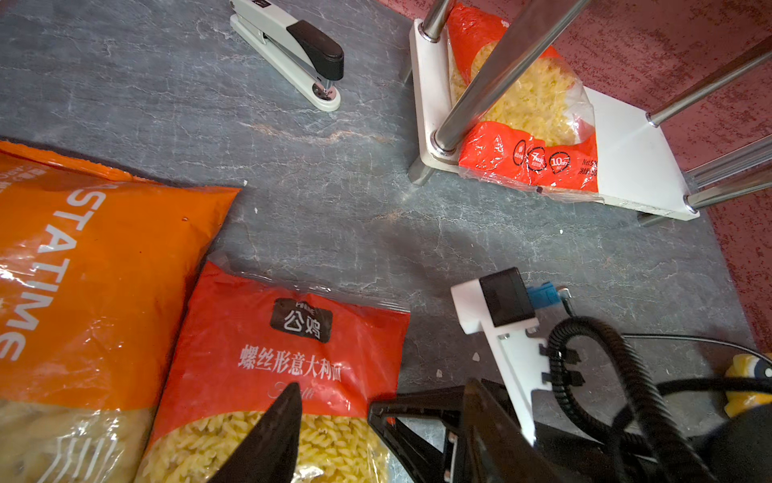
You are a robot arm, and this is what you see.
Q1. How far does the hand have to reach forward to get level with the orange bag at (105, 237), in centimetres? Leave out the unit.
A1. 9.2

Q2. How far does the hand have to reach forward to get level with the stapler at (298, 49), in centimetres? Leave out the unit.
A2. 28.6

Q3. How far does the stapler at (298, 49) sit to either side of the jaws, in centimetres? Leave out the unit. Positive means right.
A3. -8.7

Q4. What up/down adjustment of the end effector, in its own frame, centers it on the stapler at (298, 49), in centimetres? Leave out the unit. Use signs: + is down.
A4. -12.8

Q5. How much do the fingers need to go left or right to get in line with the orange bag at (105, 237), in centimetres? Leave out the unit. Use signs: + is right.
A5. -17.0

